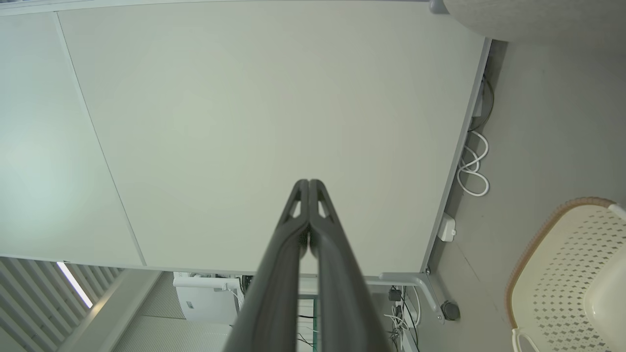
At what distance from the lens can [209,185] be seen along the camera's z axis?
2.660ft

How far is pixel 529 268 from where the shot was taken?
390mm

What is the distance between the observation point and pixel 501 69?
0.630 meters

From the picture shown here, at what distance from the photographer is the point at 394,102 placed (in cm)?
67.3

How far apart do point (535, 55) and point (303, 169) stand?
2.146 feet

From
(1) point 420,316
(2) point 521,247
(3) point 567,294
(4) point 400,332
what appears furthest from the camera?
(4) point 400,332

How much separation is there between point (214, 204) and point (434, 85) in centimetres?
79.4

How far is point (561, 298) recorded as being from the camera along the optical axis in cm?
40.1

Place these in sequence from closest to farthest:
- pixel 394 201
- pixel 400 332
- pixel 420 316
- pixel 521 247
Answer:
pixel 521 247, pixel 394 201, pixel 420 316, pixel 400 332

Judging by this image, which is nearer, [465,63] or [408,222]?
[465,63]

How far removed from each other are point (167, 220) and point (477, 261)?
107.4 cm

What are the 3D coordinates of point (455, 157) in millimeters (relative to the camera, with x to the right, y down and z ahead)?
(456, -50, 744)

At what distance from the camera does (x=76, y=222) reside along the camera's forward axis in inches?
35.89

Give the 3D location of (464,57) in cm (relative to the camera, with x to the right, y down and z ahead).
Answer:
(40.8, -30.9, 61.7)

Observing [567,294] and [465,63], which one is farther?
[465,63]

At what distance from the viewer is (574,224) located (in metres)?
0.333

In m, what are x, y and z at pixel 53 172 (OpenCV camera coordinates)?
(-0.927, -0.002, 0.810)

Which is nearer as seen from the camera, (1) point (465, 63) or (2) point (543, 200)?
(2) point (543, 200)

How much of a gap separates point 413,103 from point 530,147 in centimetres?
29.5

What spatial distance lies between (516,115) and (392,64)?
0.339 meters

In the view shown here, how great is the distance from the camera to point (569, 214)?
324 mm

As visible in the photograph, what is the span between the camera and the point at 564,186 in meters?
0.463

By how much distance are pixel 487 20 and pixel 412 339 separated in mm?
1424
